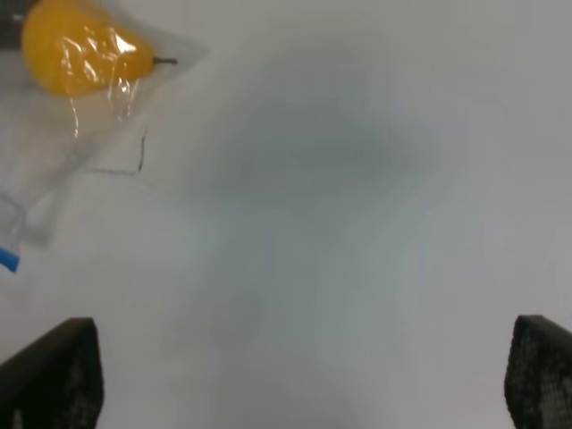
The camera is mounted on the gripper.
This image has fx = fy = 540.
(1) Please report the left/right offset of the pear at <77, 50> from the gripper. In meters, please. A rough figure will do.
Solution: Left 0.15 meters.
